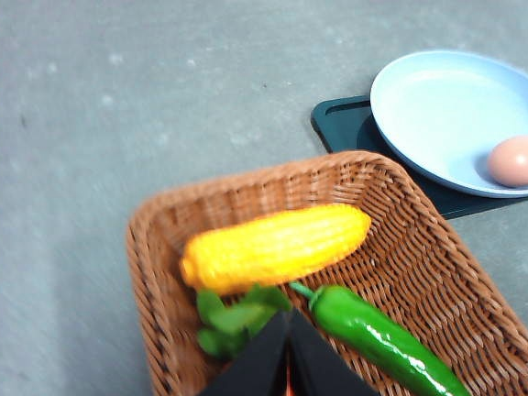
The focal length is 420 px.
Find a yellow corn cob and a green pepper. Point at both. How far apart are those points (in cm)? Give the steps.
Yellow corn cob: pixel (278, 247), depth ≈ 26.3 cm
Green pepper: pixel (339, 311), depth ≈ 25.6 cm
Offset in the image plane ≈ 5.4 cm
Depth offset = 26.3 - 25.6 = 0.7 cm
Distance = sqrt(offset in the image plane^2 + depth offset^2) = sqrt(5.4^2 + 0.7^2) = 5.4 cm
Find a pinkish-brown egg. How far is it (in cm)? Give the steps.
Position in the image: (521, 160)
Edges: (521, 136), (521, 185)
Apparent span = 185 - 136 = 49 px
Actual span ≈ 4.6 cm
Depth = focal length * actual span / apparent span = 420 * 4.6 / 49 = 39.4 cm
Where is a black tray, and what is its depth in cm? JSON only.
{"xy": [343, 123], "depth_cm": 42.6}
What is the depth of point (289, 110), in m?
0.43
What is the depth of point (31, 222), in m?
0.33
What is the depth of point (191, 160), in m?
0.38
